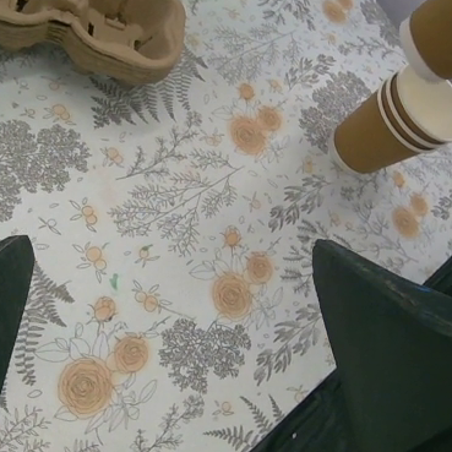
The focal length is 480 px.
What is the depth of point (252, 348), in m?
0.413
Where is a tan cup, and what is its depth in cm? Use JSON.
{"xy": [374, 139], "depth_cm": 48.6}
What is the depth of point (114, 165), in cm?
42.4
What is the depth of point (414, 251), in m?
0.544
